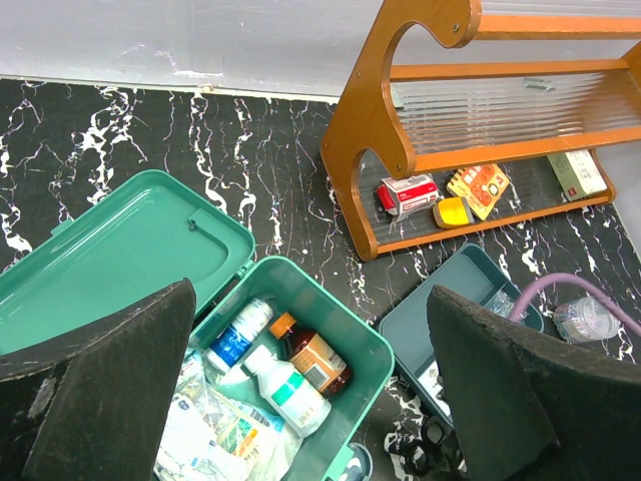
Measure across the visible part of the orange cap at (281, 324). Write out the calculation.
True size ≈ 2.7 cm
Edges: (273, 334), (290, 316)
Apparent size = √((290 − 273)² + (334 − 316)²) = 25 px
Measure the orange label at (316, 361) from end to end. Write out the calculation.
True size ≈ 4.6 cm
Edges: (303, 347), (334, 379)
Apparent size = √((334 − 303)² + (379 − 347)²) = 45 px
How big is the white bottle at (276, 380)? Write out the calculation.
True size ≈ 9.8 cm
Edges: (251, 354), (320, 425)
Apparent size = √((320 − 251)² + (425 − 354)²) = 99 px
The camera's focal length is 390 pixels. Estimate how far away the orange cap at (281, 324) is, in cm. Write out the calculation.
Depth = focal length × true size ÷ apparent size = 390 × 2.7 ÷ 25 = 42.1 cm
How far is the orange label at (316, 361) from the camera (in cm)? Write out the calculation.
Depth = focal length × true size ÷ apparent size = 390 × 4.6 ÷ 45 = 39.9 cm
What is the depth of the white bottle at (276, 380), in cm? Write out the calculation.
Depth = focal length × true size ÷ apparent size = 390 × 9.8 ÷ 99 = 38.6 cm
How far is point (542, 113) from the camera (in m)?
0.507
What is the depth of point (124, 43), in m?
0.512
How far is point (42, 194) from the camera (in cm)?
45.2
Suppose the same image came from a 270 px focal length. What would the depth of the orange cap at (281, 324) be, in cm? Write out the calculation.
Depth = focal length × true size ÷ apparent size = 270 × 2.7 ÷ 25 = 29.2 cm
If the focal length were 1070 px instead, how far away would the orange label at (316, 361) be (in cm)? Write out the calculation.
Depth = focal length × true size ÷ apparent size = 1070 × 4.6 ÷ 45 = 109.4 cm
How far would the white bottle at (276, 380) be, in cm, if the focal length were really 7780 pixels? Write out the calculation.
Depth = focal length × true size ÷ apparent size = 7780 × 9.8 ÷ 99 = 770.1 cm
